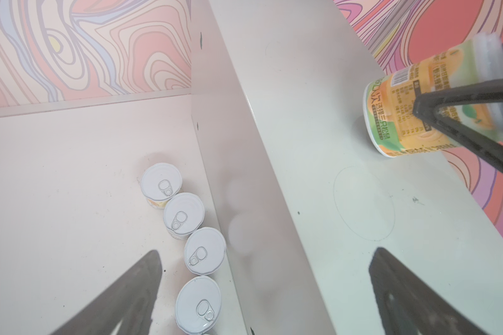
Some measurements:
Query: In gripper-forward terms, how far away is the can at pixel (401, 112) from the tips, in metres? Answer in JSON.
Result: {"value_m": 0.104}
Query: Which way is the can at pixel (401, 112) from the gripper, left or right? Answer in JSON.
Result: {"value": "right"}
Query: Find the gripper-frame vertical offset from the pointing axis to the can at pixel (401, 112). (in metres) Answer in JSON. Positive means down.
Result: {"down_m": -0.030}
